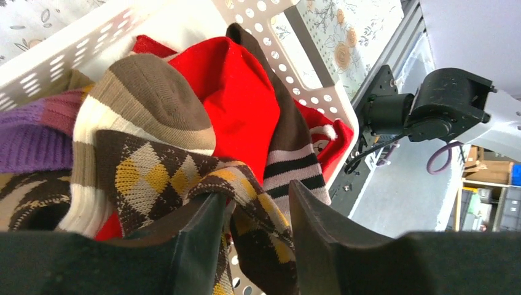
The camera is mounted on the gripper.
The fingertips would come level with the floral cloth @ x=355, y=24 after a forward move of 33.5 cm.
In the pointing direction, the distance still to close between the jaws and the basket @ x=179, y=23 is 15.2 cm.
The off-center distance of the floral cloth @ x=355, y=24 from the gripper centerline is 14.9 cm to the right.
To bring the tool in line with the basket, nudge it left.
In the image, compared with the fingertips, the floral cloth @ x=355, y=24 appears higher.
